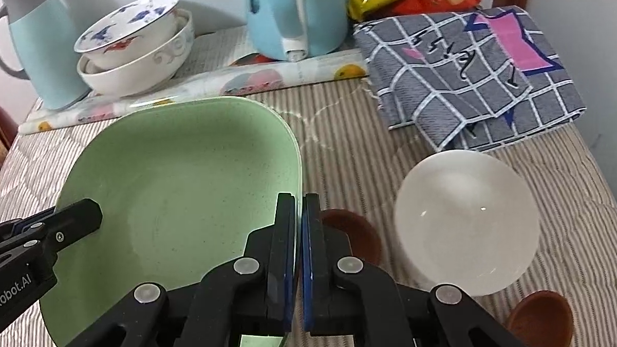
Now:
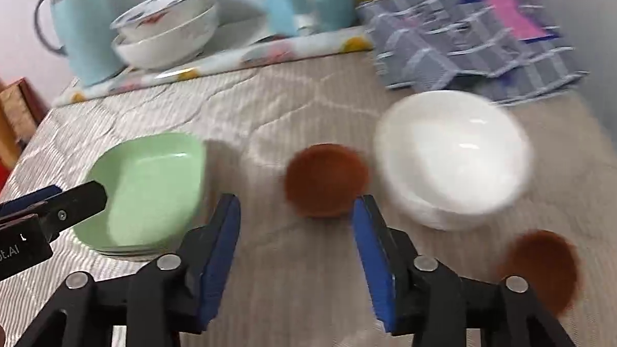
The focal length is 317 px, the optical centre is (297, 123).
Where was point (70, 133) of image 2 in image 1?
[41, 170]
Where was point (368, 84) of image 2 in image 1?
[364, 120]
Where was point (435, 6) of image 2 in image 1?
[436, 34]
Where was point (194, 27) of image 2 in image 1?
[167, 51]
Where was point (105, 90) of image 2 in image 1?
[73, 119]
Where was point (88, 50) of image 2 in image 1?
[51, 71]
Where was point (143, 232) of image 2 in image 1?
hidden
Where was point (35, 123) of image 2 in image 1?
[2, 143]
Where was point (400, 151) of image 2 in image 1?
[411, 220]
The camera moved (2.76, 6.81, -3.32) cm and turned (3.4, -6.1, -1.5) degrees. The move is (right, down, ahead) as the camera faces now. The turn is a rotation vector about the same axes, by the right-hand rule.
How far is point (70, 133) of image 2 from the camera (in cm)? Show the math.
In image 1: (41, 170)
Lens distortion: too large to triangulate
Depth ≈ 43.3 cm
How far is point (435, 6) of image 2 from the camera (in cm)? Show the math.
In image 1: (436, 34)
Lens distortion: too large to triangulate
Depth ≈ 36.1 cm
